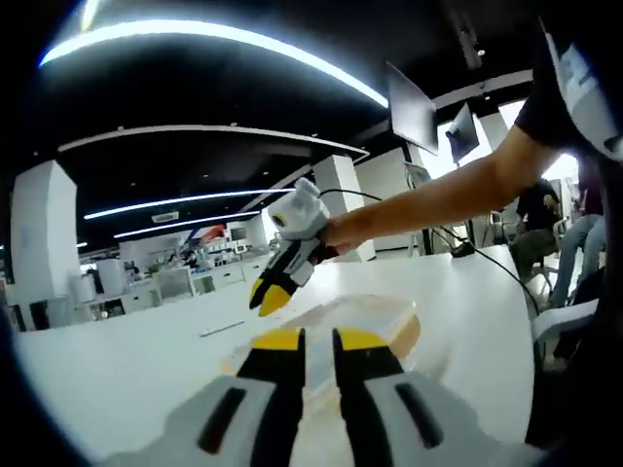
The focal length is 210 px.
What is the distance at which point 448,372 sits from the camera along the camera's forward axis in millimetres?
134

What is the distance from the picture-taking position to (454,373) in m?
0.13

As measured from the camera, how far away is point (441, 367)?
0.474ft

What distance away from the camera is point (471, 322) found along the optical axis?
0.676 ft

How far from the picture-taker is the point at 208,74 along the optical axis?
5.581ft
